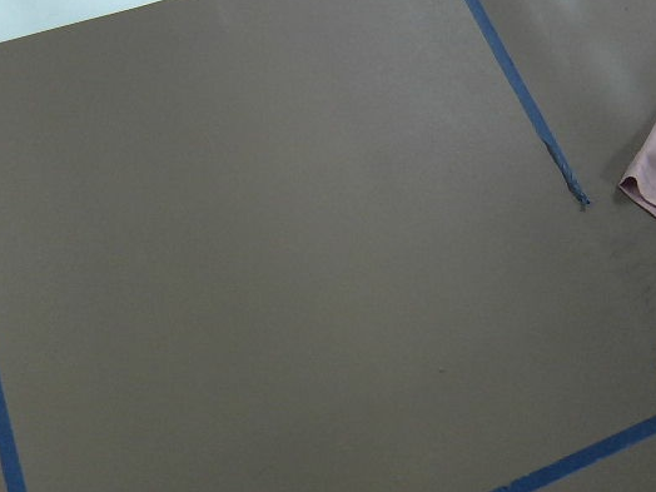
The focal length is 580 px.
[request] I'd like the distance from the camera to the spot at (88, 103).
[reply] Approximately 398 mm.
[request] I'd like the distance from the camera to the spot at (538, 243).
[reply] Approximately 406 mm.
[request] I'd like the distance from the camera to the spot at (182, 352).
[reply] Approximately 359 mm.
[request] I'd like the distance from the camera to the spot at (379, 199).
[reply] Approximately 402 mm.
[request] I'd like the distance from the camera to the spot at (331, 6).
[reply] Approximately 443 mm.
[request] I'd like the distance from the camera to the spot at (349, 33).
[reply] Approximately 438 mm.
